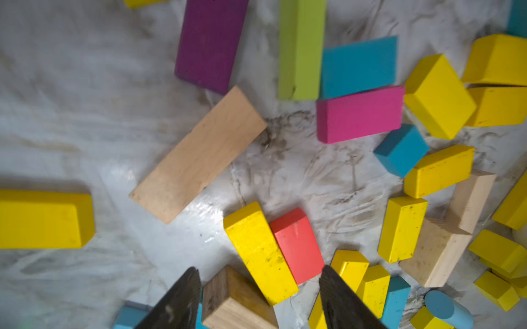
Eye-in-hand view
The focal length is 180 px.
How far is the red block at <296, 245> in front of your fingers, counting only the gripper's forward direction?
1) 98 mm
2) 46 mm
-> 2)
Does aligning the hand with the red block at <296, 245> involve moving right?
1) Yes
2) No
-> 1)
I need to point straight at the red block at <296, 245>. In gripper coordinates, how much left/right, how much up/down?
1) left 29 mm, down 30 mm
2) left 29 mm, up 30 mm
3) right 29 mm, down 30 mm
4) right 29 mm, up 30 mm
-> 3)
